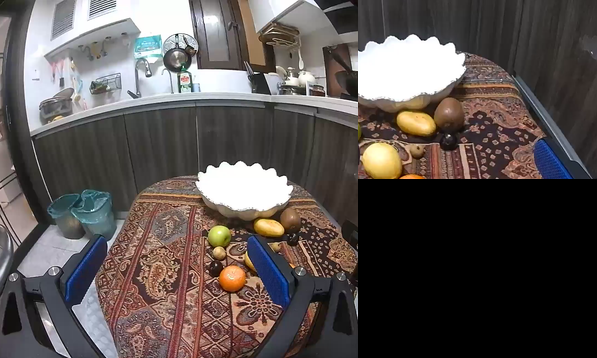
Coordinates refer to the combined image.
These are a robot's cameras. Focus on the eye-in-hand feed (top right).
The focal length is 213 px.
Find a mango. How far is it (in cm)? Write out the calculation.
Pixel: (416, 123)
Opposite edges: (415, 135), (417, 111)
Span in pixels = sqrt((417 - 415)^2 + (135 - 111)^2) = 24 px
Physical span: about 4.3 cm
Distance = focal length * physical span / span in pixels = 213 * 4.3 / 24 = 38.2 cm
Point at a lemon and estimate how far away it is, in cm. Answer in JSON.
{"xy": [382, 162], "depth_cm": 26.2}
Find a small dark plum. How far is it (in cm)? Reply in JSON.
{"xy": [449, 141], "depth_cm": 33.2}
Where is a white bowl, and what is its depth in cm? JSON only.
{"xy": [402, 74], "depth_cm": 53.4}
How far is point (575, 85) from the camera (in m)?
0.377
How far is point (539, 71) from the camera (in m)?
0.512
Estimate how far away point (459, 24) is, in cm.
97.5
